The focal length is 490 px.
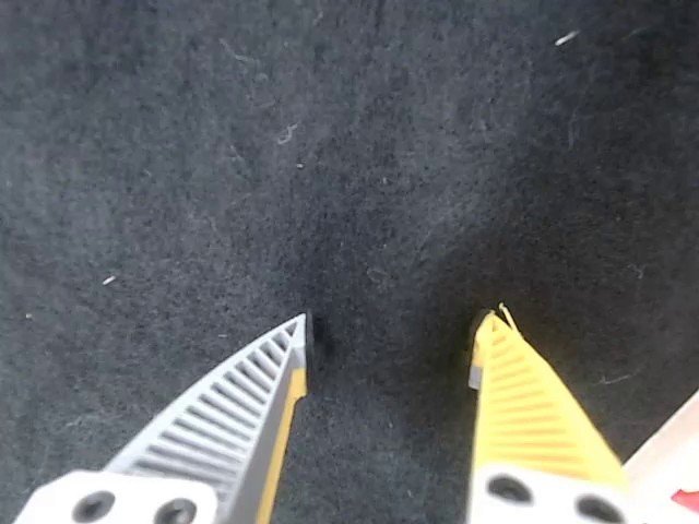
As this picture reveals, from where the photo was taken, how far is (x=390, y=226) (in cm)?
12.8

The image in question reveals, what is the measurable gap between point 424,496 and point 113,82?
0.147m

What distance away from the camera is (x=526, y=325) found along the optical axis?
0.446 ft

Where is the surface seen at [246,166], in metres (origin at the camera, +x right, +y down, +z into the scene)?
(-0.026, -0.025, 0.124)

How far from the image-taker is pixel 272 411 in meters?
0.099

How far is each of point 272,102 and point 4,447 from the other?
0.459ft

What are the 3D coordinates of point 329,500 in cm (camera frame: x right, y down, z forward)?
(-0.6, 7.6, 15.8)

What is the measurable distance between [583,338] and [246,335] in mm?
94

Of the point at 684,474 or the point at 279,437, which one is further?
the point at 684,474

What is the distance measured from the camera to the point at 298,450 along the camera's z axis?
15.2 cm

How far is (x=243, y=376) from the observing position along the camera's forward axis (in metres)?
0.104

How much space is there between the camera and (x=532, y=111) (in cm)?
11.8

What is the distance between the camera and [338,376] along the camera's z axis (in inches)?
5.66

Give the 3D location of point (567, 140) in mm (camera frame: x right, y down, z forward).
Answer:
(53, -30, 120)

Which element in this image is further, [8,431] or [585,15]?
[8,431]

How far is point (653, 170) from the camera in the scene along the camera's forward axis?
122mm

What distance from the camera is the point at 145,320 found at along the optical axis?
0.459 ft

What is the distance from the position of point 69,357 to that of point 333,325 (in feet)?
0.257

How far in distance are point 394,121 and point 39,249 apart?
0.100 m

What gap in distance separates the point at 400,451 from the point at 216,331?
66 mm
